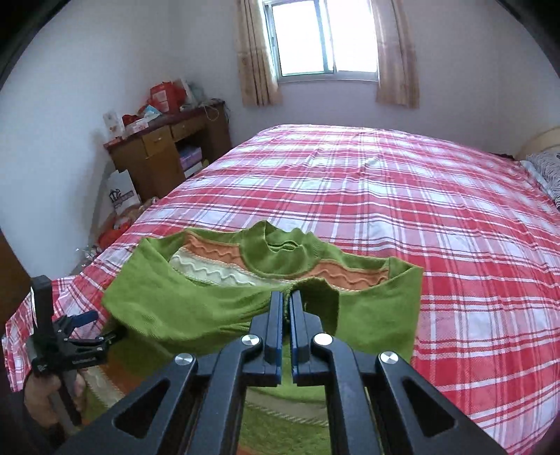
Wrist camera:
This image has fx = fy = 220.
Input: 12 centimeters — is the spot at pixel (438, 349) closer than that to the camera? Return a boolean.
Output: false
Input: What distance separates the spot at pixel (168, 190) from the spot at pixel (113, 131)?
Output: 0.754 meters
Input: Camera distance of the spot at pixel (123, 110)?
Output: 1.281 meters
